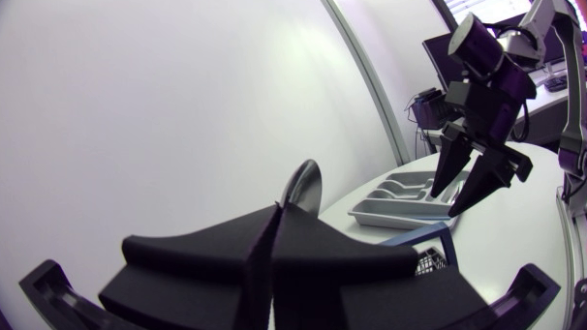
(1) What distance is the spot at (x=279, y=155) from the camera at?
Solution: The depth of the spot at (x=279, y=155) is 0.876 m.
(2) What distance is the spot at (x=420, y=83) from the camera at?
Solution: The depth of the spot at (x=420, y=83) is 1.796 m.
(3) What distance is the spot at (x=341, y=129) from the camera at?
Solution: The depth of the spot at (x=341, y=129) is 1.117 m.
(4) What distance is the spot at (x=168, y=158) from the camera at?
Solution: The depth of the spot at (x=168, y=158) is 0.626 m.
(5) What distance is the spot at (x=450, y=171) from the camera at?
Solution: The depth of the spot at (x=450, y=171) is 0.233 m.
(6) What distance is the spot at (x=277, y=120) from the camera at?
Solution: The depth of the spot at (x=277, y=120) is 0.896 m.
